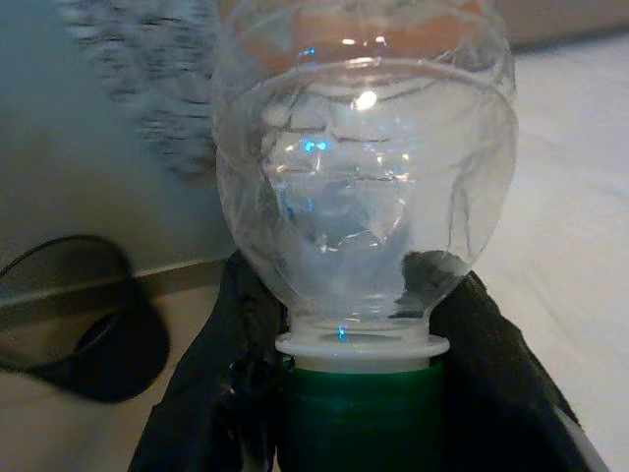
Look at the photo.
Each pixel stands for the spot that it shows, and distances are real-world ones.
Question: Distance from the point at 560,201 to the point at 105,403? Roughly is fine.
Answer: 912 mm

Question: how far away is the point at 580,72 from the camera in this shot
Roughly is fine.
Answer: 350 mm

Question: depth from camera for the point at 614,116
Roughly is fine.
Answer: 314 mm

Question: the point at 156,347 vs the point at 284,326, which is further away
Answer: the point at 156,347

Question: Is it the case that the point at 105,403 is closer to the camera than the point at 560,201?
Answer: no

Question: Guess how far the point at 561,362 is from the lens. Roughly is fine.
Answer: 208 mm

Question: How far apart, point to point, are the point at 156,347 and the point at 614,116? Roughly is fine.
Answer: 864 mm

